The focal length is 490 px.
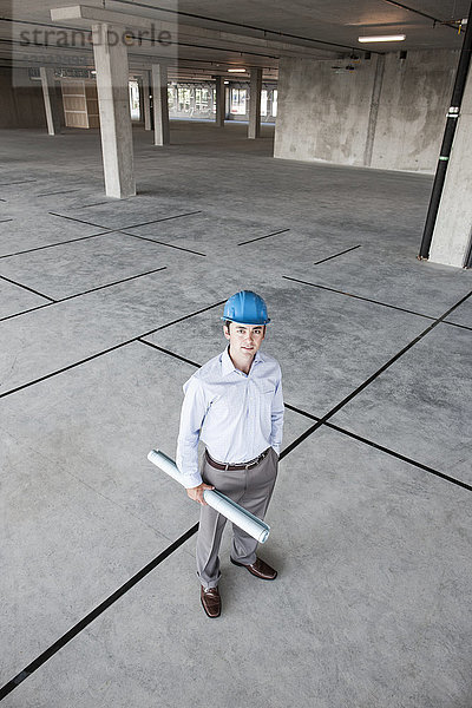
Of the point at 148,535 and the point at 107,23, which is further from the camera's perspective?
the point at 107,23

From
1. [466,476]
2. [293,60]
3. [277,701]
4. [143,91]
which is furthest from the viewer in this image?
[143,91]

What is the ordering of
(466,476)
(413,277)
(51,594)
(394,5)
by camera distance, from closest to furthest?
(51,594) → (466,476) → (413,277) → (394,5)

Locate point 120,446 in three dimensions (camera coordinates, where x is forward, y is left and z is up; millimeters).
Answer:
(3812, 896, -722)

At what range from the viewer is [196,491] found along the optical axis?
2.31 metres

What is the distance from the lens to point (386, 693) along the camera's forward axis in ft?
7.43

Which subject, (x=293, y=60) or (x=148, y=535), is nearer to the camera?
(x=148, y=535)

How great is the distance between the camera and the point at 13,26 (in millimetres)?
15523

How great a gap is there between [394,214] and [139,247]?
701cm

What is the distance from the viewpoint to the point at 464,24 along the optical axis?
11.5m

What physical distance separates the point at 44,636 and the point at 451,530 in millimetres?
2479

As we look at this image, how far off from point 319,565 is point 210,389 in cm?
143

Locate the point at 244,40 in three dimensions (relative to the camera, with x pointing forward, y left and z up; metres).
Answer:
(16.05, -0.29, 10.27)

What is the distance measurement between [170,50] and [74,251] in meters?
16.6

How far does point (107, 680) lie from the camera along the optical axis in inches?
89.2

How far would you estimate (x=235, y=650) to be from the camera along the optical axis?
2.41 metres

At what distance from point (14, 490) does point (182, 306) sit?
11.7 ft

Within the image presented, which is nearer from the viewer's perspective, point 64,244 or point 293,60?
point 64,244

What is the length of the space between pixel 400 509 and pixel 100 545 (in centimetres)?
197

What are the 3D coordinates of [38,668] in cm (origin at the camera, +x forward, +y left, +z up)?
(231, 93, -149)

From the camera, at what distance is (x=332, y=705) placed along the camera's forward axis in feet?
7.27

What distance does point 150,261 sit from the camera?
8211 millimetres

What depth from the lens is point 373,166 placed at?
2083 centimetres
